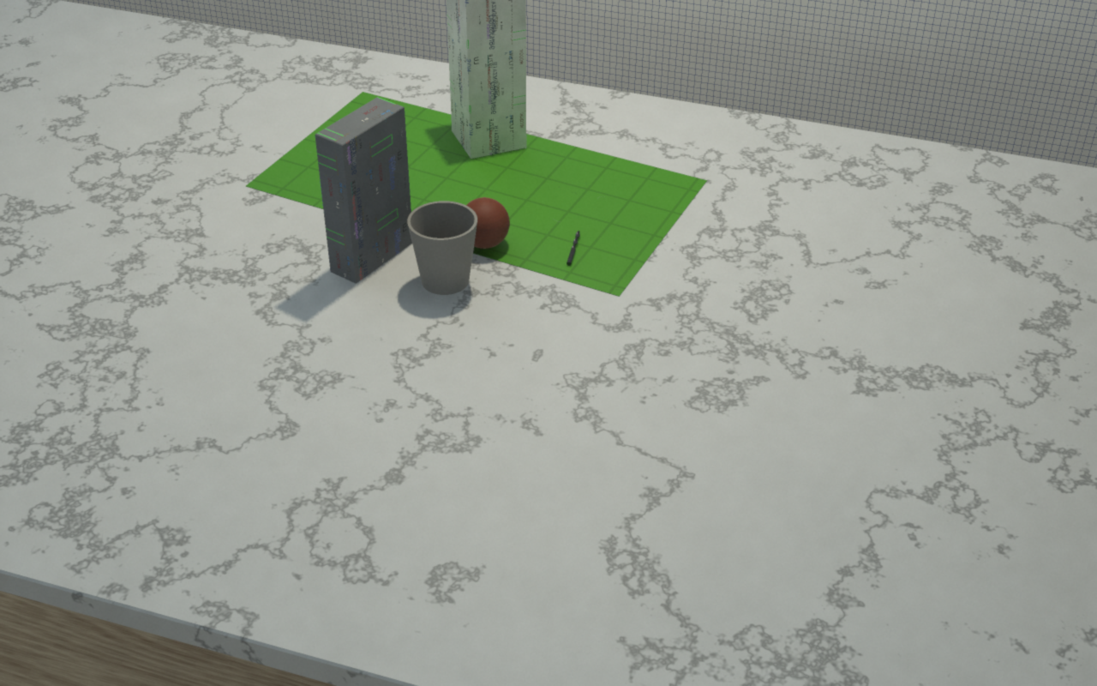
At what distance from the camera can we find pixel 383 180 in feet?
4.84

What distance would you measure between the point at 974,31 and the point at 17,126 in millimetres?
1248

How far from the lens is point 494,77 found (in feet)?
5.42

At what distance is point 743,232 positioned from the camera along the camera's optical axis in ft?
5.20

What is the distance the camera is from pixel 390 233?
1522mm

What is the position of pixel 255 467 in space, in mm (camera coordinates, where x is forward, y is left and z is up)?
(1280, 270, -115)

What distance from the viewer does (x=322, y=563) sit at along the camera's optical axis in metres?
1.19

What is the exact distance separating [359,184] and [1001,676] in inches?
30.79

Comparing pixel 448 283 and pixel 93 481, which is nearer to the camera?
pixel 93 481

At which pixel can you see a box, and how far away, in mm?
(365,188), 1454 mm

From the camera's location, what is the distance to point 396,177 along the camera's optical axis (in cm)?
149.2

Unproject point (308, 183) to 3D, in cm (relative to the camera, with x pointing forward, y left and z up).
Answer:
(166.1, 28.7, 19.2)

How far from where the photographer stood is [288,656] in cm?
111.8

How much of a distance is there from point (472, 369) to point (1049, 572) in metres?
0.57

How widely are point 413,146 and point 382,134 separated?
28.8cm

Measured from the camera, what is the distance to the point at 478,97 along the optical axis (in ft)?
5.44

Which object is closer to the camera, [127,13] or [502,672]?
[502,672]

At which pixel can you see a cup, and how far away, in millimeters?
(443, 255), 1447 millimeters

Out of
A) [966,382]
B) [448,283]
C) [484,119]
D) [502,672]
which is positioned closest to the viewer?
[502,672]
